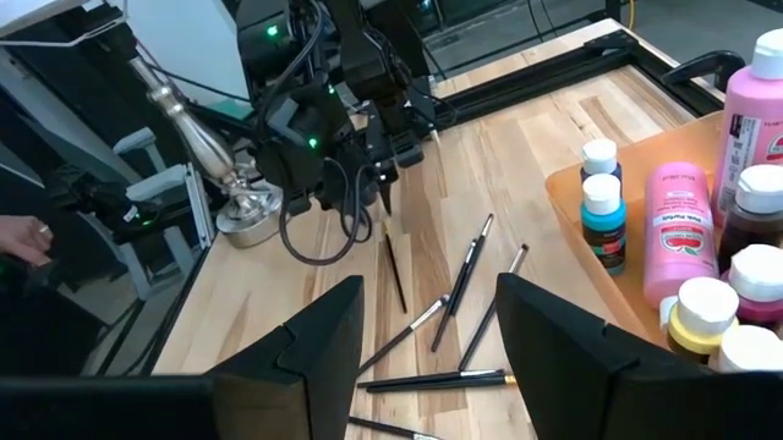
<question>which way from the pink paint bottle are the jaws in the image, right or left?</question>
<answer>Left</answer>
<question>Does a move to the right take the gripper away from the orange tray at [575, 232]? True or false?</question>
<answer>False</answer>
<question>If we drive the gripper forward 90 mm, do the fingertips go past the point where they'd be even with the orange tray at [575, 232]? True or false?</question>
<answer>False</answer>
